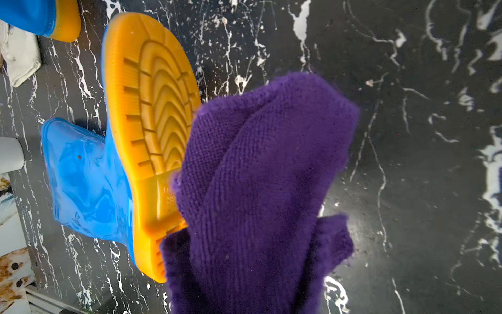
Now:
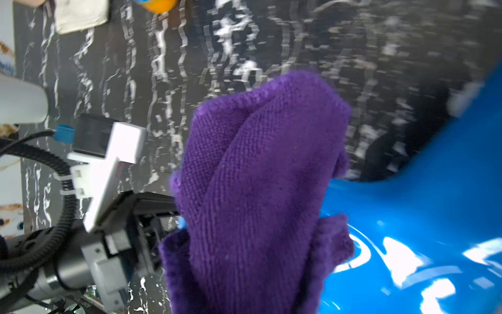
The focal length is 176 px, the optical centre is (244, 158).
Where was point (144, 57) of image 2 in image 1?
[73, 82]
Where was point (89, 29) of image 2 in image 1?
[33, 75]
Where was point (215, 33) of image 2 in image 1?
hidden
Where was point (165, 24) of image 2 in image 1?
[79, 49]
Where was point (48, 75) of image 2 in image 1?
[17, 126]
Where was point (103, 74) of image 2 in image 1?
[50, 109]
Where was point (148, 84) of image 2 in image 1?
[81, 105]
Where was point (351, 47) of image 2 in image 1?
[208, 8]
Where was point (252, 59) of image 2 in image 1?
hidden
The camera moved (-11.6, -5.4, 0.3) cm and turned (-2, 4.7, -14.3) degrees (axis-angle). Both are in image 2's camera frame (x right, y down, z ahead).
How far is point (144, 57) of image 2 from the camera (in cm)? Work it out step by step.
In image 1: (73, 82)
Lens distortion: small, but non-square pixels can throw off triangulation
Depth: about 25.0 cm
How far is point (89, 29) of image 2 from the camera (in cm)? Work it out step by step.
In image 1: (33, 75)
Lens distortion: small, but non-square pixels can throw off triangulation
Depth: about 28.3 cm
